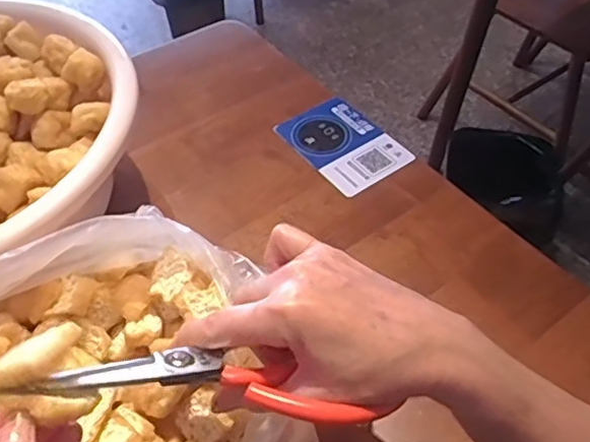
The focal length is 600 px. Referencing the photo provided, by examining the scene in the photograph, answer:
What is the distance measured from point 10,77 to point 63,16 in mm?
80

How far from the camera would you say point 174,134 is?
2.058ft

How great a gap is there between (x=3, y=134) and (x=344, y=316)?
34.5 cm

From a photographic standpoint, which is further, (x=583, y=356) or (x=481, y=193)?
(x=481, y=193)

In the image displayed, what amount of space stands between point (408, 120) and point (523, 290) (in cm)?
138.0

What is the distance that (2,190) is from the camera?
458mm

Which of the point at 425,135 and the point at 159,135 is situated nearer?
the point at 159,135

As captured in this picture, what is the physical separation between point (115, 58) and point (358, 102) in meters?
1.447

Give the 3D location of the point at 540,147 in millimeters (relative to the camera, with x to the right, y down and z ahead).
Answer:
(537, -161, 1300)

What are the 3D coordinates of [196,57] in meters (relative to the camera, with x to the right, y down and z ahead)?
(-0.121, -0.201, 0.717)

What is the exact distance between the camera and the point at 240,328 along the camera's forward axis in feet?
1.003

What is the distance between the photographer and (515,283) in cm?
49.1

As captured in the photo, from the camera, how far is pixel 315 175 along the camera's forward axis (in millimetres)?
579

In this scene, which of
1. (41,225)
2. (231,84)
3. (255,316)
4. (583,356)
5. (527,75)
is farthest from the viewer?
(527,75)

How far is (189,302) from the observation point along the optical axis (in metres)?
0.370

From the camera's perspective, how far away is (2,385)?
0.272 meters

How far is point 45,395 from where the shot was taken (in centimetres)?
27.9

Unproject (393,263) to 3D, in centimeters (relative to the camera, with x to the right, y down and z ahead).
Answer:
(8.3, 3.5, 50.7)

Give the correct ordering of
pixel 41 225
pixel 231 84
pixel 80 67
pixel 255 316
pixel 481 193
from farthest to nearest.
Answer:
pixel 481 193 → pixel 231 84 → pixel 80 67 → pixel 41 225 → pixel 255 316

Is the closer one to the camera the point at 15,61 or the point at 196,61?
the point at 15,61

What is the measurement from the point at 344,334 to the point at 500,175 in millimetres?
1161

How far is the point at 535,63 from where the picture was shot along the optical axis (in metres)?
1.968

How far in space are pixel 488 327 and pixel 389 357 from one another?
0.669ft
